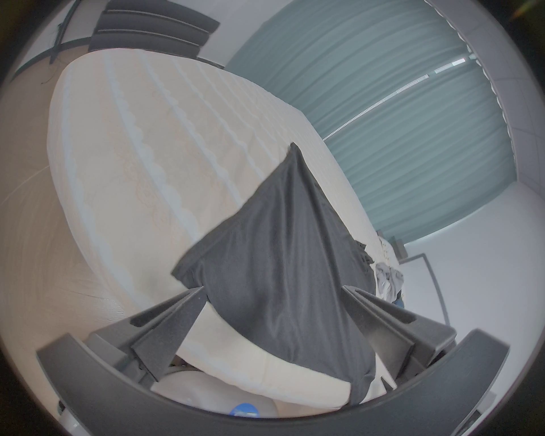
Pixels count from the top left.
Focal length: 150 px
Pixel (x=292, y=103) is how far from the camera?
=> 55.7 inches
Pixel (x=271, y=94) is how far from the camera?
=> 25.1 inches
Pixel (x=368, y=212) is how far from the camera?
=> 64.0 inches
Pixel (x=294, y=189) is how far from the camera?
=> 11.5 inches
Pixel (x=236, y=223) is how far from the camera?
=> 6.4 inches
